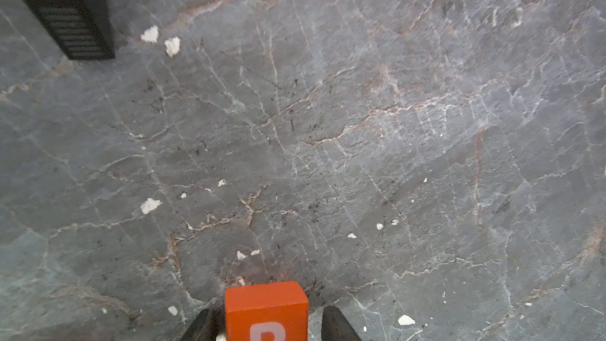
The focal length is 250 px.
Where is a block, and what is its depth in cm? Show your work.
Pixel: (265, 309)
Edges: (226, 338), (307, 335)
Apparent size = sqrt((307 - 226)**2 + (338 - 335)**2) = 81 px
Real size ~ 2.8 cm
Distance = focal length * real size / apparent size = 250 * 2.8 / 81 = 8.6 cm
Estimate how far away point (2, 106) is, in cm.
7.5
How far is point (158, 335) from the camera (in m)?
0.093
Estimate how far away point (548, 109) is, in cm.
11.7
